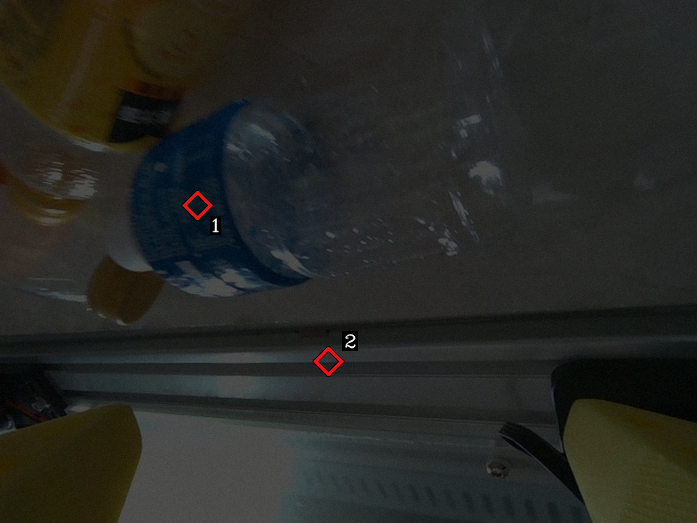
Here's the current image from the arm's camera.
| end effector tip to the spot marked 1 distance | 0.074 meters |
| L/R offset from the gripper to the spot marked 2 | 0.010 meters to the left |
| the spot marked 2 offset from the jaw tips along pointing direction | 0.111 meters |
